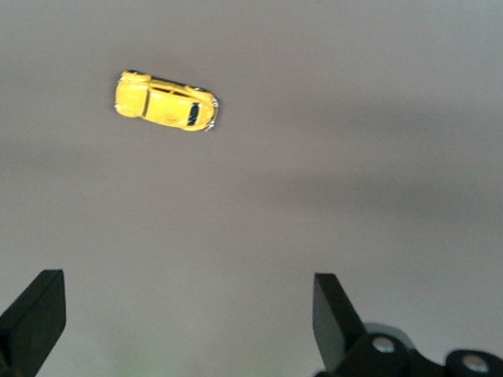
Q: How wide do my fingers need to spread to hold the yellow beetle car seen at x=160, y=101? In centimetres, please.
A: 4.7 cm
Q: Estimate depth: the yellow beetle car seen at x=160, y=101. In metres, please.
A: 0.433 m
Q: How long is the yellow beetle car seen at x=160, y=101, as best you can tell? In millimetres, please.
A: 108 mm
